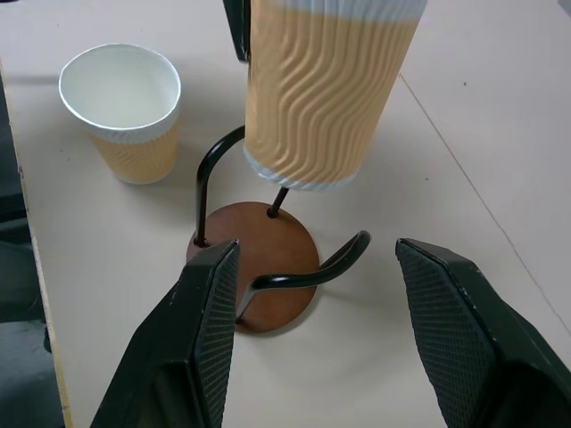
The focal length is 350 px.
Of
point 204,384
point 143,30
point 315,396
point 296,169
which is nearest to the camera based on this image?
point 204,384

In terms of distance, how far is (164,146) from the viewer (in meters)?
0.260

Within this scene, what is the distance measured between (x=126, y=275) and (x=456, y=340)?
0.811 feet

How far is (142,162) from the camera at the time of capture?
0.859 feet

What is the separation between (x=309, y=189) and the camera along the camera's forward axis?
6.50 inches

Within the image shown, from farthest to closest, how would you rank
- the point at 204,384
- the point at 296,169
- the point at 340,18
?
the point at 296,169
the point at 340,18
the point at 204,384

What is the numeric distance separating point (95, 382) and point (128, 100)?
8.20 inches

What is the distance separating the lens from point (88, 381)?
0.756 feet

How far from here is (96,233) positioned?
0.893 feet

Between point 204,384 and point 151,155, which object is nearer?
point 204,384

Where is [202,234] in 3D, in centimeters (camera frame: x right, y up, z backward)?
(-5.6, -1.5, -25.4)

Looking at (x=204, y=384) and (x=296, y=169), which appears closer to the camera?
(x=204, y=384)

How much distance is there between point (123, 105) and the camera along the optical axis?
11.07 inches

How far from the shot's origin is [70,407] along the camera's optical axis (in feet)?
0.732

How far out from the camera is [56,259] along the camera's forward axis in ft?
0.847

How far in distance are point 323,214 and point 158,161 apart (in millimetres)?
148

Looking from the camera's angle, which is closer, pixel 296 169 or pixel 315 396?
pixel 296 169

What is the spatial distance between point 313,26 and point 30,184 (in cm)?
27.0

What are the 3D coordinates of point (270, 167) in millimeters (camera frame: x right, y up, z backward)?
(-5, 21, -159)

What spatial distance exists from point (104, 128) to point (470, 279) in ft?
0.711

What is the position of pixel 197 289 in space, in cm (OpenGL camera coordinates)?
(-1.7, -1.5, -7.2)

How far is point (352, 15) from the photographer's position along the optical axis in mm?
108

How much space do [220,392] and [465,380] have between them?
49mm
